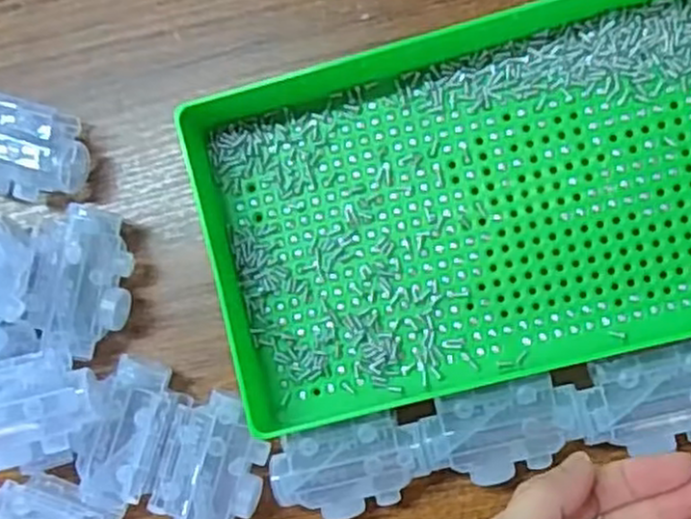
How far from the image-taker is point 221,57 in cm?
37.0

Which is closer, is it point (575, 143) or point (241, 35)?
point (575, 143)

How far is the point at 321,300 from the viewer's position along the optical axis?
339 millimetres

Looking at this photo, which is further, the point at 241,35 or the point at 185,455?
the point at 241,35

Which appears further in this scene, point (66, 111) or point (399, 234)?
point (66, 111)

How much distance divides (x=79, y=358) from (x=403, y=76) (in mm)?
196

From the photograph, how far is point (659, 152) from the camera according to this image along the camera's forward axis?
0.326m

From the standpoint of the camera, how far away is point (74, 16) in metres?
0.386

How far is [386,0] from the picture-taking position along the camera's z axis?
0.364m

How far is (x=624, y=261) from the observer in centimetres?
32.3

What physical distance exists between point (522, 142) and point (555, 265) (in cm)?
5.6

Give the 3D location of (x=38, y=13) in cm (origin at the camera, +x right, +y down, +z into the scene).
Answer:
(-14.9, -11.7, 38.7)

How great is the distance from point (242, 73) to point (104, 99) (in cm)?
6.9

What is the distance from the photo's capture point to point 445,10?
0.359 meters

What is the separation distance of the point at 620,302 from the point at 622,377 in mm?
36

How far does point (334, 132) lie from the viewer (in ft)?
1.137

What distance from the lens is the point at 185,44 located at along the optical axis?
0.374 meters

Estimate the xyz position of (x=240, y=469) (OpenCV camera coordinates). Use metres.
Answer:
(-0.047, 0.095, 0.326)

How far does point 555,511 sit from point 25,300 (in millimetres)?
245

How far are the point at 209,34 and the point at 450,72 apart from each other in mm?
118

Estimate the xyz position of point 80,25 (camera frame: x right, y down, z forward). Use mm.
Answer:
(-129, -112, 385)
